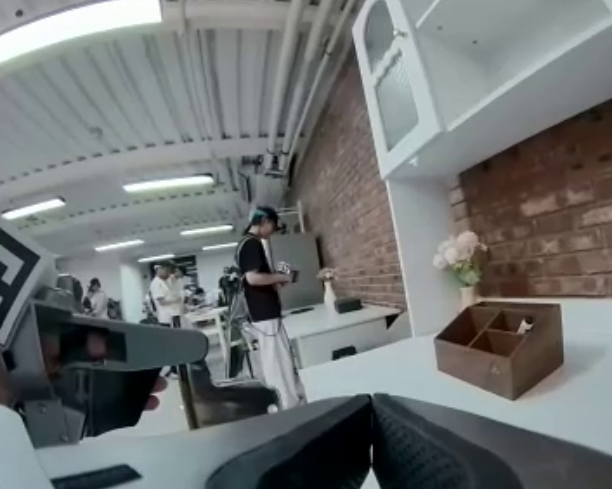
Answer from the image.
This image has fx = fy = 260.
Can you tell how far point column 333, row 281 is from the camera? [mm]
Approximately 2635 mm.
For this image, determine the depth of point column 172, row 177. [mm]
The camera is 3547 mm from point column 172, row 177.
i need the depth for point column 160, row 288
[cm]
It's roughly 333.2 cm from the lens.
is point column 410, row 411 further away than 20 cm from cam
No.
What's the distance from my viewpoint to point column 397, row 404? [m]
0.085 m, roughly.
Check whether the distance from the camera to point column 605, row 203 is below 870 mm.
Yes.
